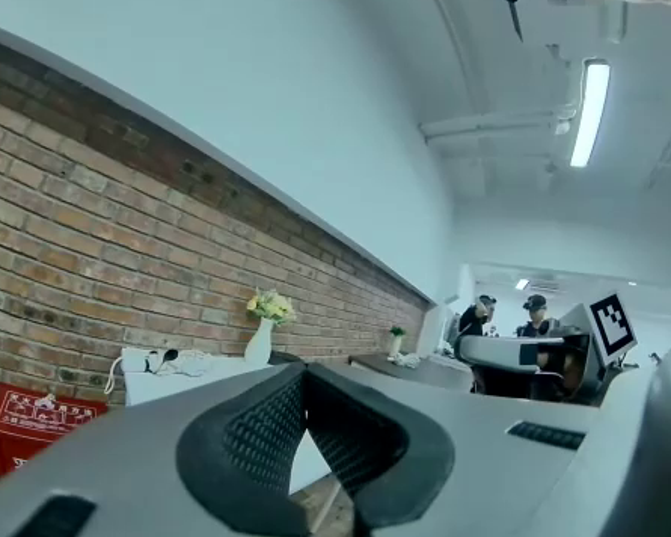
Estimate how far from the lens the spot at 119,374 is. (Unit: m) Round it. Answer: 0.49 m
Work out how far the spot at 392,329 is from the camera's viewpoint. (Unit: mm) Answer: 2021 mm
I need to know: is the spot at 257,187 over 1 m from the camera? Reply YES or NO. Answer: NO
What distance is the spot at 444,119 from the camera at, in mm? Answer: 1828 mm
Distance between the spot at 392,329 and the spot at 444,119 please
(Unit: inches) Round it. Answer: 78 in
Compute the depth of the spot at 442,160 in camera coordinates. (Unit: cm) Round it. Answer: 261 cm
